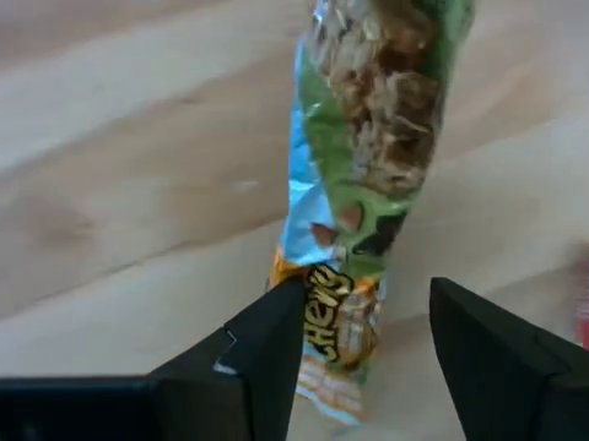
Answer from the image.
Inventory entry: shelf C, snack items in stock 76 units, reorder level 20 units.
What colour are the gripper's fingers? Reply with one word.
Black
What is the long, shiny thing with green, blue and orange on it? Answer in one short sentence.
It looks like a wrapped snack bar, possibly a granola bar.
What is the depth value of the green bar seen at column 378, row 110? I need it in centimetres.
8.4
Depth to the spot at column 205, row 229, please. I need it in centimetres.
12.6
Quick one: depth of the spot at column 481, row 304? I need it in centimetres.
8.3
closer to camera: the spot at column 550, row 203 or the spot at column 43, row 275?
spot at column 550, row 203
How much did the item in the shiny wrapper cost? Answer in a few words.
Can't tell from the photo.
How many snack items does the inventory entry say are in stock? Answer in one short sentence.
The entry says 76 units are in stock.
